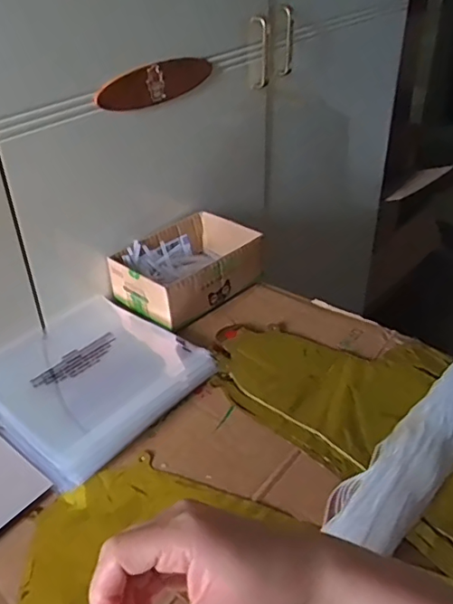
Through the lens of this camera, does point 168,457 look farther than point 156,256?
No

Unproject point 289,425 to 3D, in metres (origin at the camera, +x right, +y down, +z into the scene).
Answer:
(0.063, 0.124, 0.563)

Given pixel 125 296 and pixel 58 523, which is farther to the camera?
pixel 125 296

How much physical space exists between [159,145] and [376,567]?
0.640 meters

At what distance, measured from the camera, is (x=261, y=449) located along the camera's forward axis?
0.540 metres

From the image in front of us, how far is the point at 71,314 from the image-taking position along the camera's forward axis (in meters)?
0.710

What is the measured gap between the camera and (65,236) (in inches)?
29.63

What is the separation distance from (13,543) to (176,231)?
0.470 m

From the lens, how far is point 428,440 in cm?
52.5

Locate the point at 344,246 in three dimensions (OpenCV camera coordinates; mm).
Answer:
(307, -151, 1427)

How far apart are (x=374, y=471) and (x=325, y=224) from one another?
3.129ft

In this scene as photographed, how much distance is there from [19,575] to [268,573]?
277mm

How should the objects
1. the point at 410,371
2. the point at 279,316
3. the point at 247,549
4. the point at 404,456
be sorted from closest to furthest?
1. the point at 247,549
2. the point at 404,456
3. the point at 410,371
4. the point at 279,316

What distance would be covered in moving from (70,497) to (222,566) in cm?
28.6

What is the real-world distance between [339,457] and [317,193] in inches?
36.01

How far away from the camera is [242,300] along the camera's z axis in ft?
2.439

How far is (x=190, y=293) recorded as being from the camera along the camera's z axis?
0.677 meters

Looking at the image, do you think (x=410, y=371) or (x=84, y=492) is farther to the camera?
(x=410, y=371)

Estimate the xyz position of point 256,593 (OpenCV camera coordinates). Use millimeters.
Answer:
(13, 135, 260)

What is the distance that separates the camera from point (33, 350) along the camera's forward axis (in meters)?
0.678

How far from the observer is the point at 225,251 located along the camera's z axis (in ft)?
2.691

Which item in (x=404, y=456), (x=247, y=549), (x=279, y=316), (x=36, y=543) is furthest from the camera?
(x=279, y=316)

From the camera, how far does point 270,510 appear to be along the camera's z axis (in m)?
0.488
